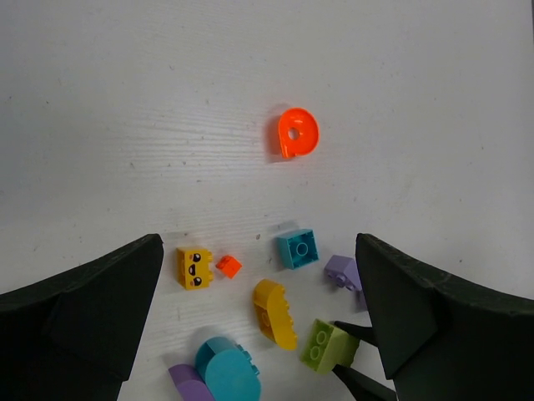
How far is the teal block @ (297, 248) from me, looking through this camera? Answer in a sentence. I'd estimate 31.4 cm.
Tell me which of the purple block @ (340, 269) and the yellow face block @ (195, 276) is more distant from the lens. Answer in a sentence. That's the purple block.
Ignore everything else; how wide is the lime green lego block @ (330, 347)? Tell me briefly. About 4.8 cm.
